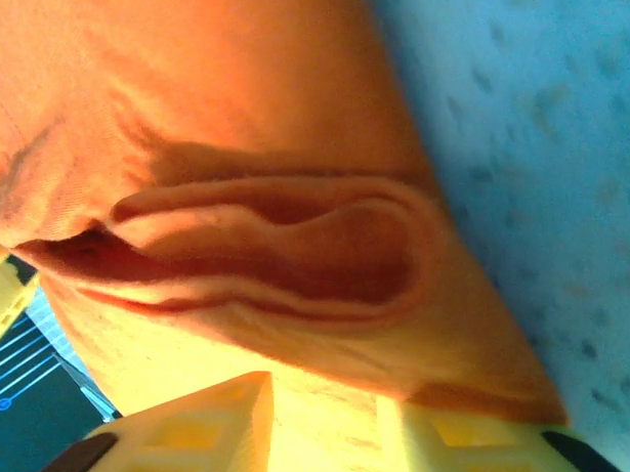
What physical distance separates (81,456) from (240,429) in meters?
0.023

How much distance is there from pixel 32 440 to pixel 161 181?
730mm

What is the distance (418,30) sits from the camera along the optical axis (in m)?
0.049

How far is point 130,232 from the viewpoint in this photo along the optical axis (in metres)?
0.110

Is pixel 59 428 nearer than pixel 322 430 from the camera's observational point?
No

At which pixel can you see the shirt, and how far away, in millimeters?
(278, 238), 80 millimeters

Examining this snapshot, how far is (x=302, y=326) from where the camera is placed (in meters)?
0.083

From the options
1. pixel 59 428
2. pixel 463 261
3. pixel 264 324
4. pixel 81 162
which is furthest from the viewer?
pixel 59 428

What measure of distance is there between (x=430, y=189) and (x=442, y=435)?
0.040 metres

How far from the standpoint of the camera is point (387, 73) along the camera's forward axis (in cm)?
5.4

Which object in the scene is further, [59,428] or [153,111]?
[59,428]

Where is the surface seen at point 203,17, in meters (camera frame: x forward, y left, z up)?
(0.067, 0.018, 0.036)

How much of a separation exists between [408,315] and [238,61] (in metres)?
0.052

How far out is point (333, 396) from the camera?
10.6cm

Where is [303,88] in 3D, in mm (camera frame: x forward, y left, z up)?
(63, 2, 23)

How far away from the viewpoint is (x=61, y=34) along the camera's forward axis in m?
0.094

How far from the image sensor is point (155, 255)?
109 millimetres

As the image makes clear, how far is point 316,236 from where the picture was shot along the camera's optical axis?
7.4cm
